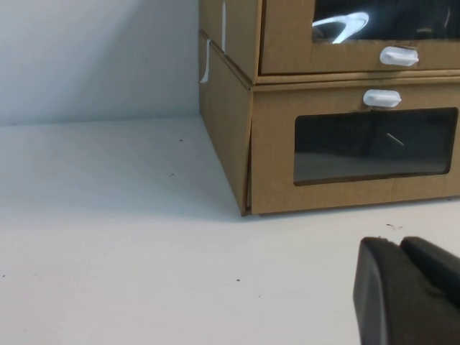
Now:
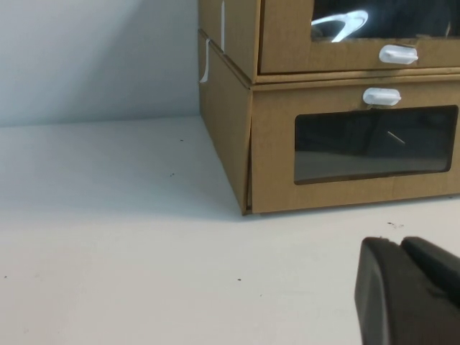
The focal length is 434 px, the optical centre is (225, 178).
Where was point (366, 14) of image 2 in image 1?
[367, 15]
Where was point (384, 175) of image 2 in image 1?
[383, 176]
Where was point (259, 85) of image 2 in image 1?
[259, 86]
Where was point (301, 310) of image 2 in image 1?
[300, 311]
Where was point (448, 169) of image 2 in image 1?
[447, 172]
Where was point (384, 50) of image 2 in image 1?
[385, 52]
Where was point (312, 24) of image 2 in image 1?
[313, 25]
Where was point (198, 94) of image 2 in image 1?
[197, 94]
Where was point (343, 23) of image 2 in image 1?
[344, 24]
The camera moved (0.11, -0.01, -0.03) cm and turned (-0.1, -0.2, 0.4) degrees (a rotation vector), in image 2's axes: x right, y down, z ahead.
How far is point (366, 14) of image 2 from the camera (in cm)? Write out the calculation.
In image 1: (367, 15)
Lens distortion: small
With the camera's turn undone = (367, 15) rotated by (0.1, 0.2, -0.4) degrees = (368, 13)
Shift in x = 368 - 366 = 2 px, too small to triangulate
Depth ≈ 39.0 cm
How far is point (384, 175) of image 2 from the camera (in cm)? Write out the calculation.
In image 1: (383, 176)
Lens distortion: small
With the camera's turn undone = (383, 176) rotated by (0.1, 0.2, -0.4) degrees = (385, 174)
Shift in x = 385 - 384 = 1 px, too small to triangulate
Depth ≈ 46.4 cm
